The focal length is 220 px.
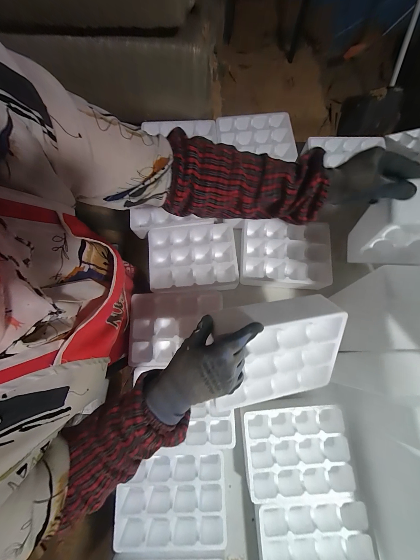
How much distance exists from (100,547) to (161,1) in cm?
231.1

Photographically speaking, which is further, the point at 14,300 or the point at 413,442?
the point at 413,442

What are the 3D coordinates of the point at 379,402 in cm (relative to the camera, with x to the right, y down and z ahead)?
(32.2, 23.3, 42.1)

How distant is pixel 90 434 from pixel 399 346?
1.723ft

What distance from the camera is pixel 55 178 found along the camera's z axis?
21.8cm

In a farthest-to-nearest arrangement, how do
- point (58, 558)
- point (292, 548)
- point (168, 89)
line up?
point (58, 558), point (168, 89), point (292, 548)

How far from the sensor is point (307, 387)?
446 mm

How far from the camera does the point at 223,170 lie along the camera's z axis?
12.77 inches

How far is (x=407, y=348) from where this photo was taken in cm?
39.8

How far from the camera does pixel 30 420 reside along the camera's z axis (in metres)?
0.22

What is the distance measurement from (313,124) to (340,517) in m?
1.93

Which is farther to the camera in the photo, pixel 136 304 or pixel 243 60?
pixel 243 60

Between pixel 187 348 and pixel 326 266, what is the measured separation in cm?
48.2

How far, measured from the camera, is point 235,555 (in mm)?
520

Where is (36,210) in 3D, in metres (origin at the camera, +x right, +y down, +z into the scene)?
(-0.158, -0.063, 0.202)

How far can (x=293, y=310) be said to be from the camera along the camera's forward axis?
38.7cm

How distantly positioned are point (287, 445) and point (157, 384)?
47.8 cm

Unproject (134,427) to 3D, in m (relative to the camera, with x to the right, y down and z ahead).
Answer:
(-0.089, 0.174, 0.262)

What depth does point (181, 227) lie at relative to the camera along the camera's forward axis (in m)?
0.64

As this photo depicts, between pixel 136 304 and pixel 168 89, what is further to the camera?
pixel 168 89

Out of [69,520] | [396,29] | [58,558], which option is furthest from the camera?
[396,29]

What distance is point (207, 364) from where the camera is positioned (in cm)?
28.7

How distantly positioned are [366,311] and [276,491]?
0.45 meters
